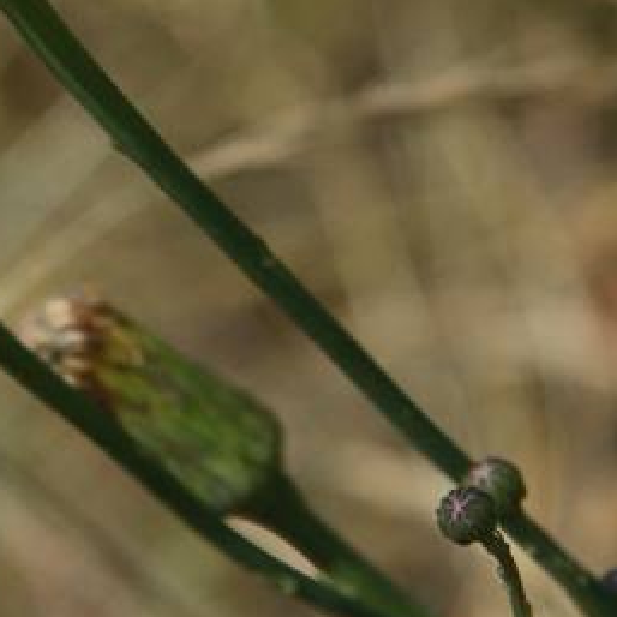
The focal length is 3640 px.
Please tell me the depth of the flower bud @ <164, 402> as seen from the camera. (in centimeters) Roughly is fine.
28 centimeters
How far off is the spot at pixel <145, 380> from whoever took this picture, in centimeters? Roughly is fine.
28 centimeters
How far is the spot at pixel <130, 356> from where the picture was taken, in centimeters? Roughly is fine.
28 centimeters
